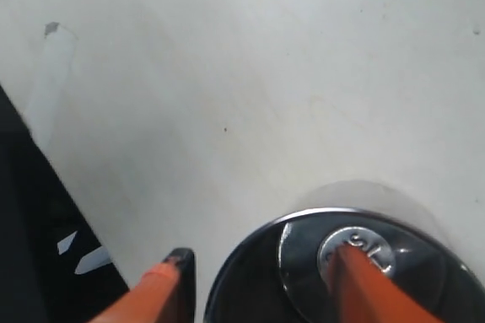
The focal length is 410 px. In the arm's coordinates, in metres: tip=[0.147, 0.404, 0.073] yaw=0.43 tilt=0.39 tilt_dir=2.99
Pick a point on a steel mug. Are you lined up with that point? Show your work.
Steel mug: pixel (314, 293)
Spot straight below the gripper: (316, 216)
Offset right in the image ≈ 0.001 m
Offset up in the image ≈ -0.037 m
Image right, in the arm's axes = (cos(yaw), sin(yaw)) = (cos(0.43), sin(0.43)) = (0.909, 0.417)
Image up, in the arm's axes = (-sin(yaw), cos(yaw)) = (-0.417, 0.909)
Move = offset right × image right + offset up × image up = 0.001 × (0.909, 0.417) + (-0.037) × (-0.417, 0.909) = (0.016, -0.033) m
Target = tip + move = (0.147, 0.404) + (0.016, -0.033) = (0.163, 0.371) m
Distance to move = √(0.016² + (-0.033)²) = 0.037 m
Lined up (within 0.02 m)? 0.037 ≥ 0.02, so no
